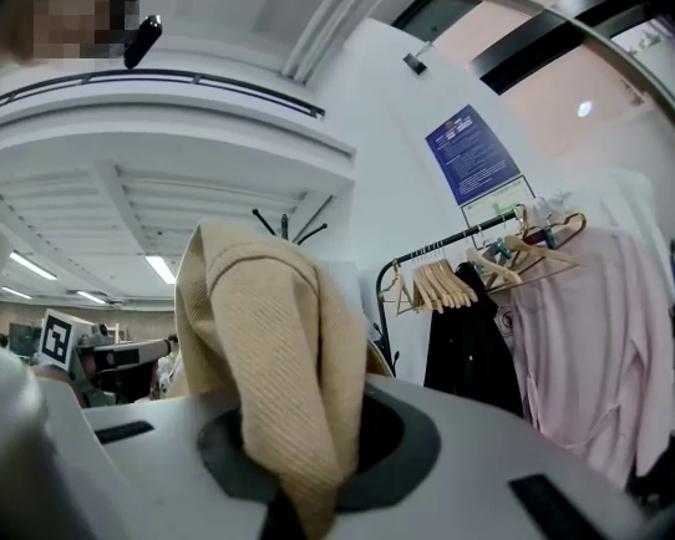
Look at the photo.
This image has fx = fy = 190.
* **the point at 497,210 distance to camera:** 61.1cm
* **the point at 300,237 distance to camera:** 220.6cm
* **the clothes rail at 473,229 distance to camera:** 55.0cm
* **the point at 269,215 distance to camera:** 209.3cm
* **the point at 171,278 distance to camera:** 231.6cm
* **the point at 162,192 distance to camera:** 129.5cm
